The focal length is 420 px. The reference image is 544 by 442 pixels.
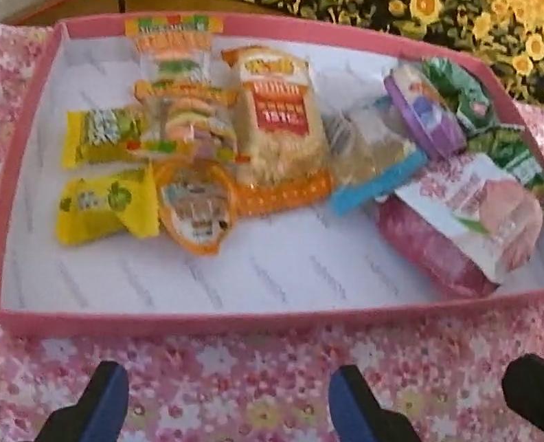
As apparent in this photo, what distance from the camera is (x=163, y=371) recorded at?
142 millimetres

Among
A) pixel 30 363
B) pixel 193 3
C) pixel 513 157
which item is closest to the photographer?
pixel 30 363

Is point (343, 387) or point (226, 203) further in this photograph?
point (226, 203)

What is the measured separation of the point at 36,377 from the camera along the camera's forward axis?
0.128 metres

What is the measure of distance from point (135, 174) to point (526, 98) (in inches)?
13.75

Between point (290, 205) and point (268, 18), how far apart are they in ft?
0.394

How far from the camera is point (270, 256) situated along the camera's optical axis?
0.584ft

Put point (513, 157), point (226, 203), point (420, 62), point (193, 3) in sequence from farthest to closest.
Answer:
point (193, 3)
point (420, 62)
point (513, 157)
point (226, 203)

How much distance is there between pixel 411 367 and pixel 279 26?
197 millimetres

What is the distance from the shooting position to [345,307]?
173 millimetres

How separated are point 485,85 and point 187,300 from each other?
24.8cm

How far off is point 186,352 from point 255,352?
0.026m

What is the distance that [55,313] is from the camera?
0.116 m

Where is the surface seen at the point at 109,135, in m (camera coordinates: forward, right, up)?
(0.172, -0.070, 0.038)

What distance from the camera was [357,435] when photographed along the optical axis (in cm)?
8.7

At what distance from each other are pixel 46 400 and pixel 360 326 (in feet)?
0.417

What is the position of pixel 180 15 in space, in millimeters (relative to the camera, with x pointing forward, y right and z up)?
(198, -44, 108)

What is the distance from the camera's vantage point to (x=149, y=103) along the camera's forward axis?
17.7 cm

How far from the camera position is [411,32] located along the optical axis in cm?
33.0

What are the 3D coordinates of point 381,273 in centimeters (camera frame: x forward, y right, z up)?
(18.5, 5.0, -2.3)

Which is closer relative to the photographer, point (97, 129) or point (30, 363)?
point (30, 363)

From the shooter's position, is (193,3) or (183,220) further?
(193,3)

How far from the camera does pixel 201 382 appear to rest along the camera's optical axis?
143 millimetres
